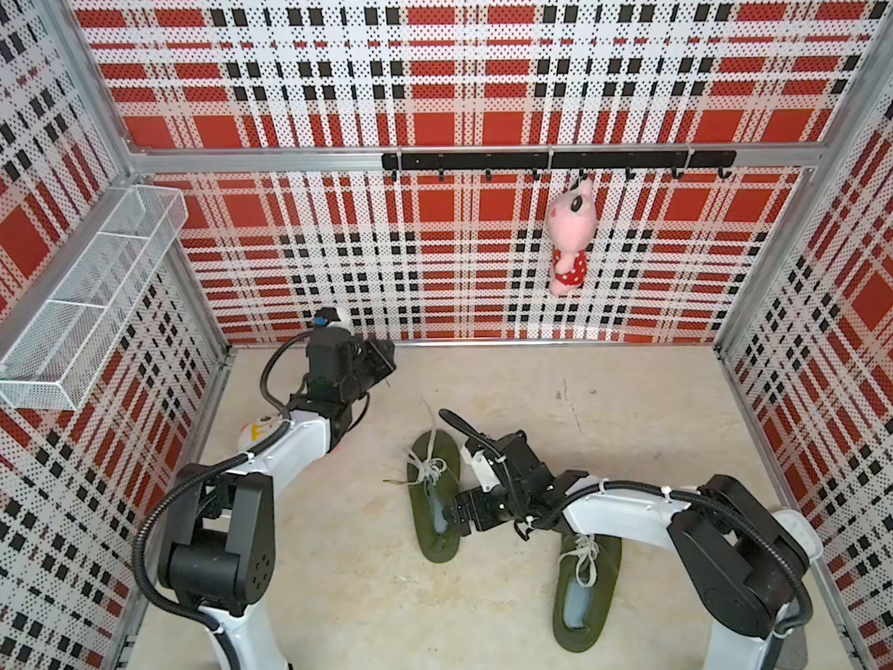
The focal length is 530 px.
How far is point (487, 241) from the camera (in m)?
1.08
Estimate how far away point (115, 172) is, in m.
0.91
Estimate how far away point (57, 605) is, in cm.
76.1
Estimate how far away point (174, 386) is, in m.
1.09
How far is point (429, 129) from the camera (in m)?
0.90
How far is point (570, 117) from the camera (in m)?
0.88
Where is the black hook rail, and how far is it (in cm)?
(677, 162), 90.8 cm
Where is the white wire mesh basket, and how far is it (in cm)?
(49, 367), 69.3 cm
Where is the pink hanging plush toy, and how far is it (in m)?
(571, 208), 0.919 m
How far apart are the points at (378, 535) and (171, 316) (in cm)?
61.8
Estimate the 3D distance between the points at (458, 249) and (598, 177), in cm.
30.0
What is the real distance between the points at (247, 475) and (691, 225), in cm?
94.7
